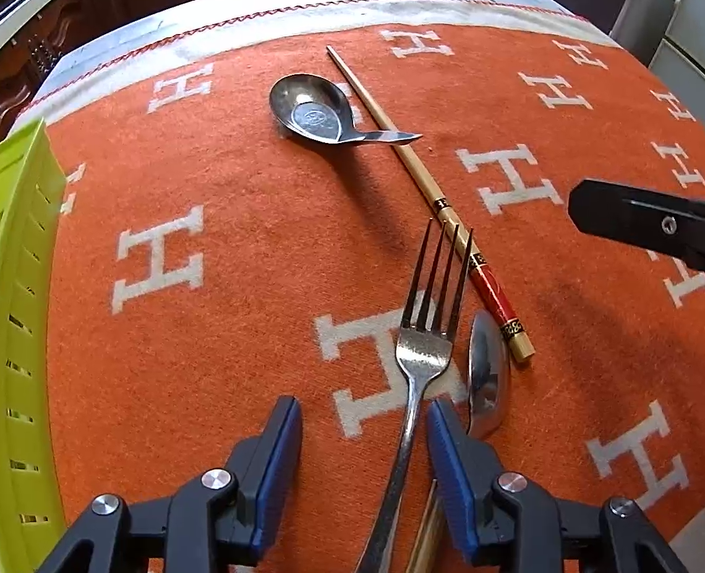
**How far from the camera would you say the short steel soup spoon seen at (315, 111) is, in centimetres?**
19.3 centimetres

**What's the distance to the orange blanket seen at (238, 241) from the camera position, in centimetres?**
15.8 centimetres

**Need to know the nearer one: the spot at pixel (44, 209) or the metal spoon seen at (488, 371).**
the metal spoon seen at (488, 371)

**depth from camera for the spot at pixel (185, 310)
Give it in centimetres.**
14.3 centimetres

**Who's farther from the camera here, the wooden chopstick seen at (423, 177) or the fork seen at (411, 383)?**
the wooden chopstick

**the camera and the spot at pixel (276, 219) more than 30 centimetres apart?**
no

